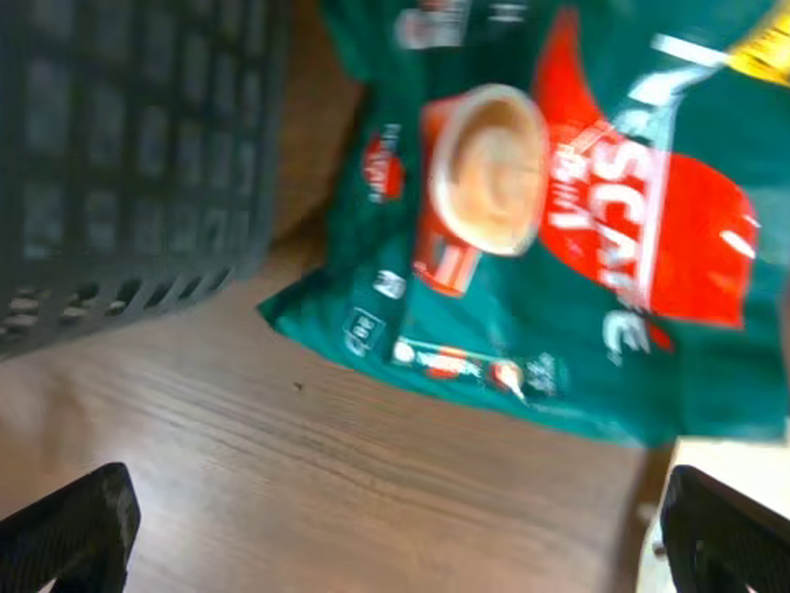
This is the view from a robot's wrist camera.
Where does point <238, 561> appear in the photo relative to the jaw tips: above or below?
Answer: below
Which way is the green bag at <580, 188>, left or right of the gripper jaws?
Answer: right
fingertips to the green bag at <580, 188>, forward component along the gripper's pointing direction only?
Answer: around 14.1 centimeters
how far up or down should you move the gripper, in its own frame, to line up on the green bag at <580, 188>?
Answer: up 2.1 centimeters
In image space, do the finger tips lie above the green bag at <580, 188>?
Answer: no
